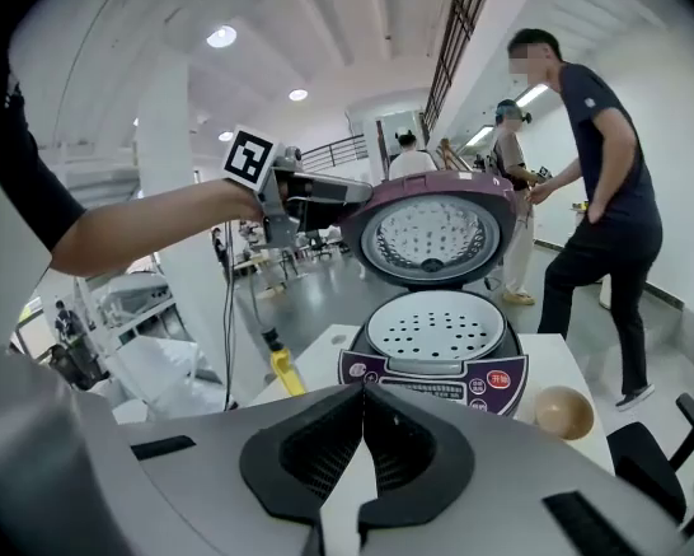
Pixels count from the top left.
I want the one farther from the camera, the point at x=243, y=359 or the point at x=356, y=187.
The point at x=243, y=359.
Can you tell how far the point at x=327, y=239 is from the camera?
566.2 centimetres.
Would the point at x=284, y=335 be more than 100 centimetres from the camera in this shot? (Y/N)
Y.
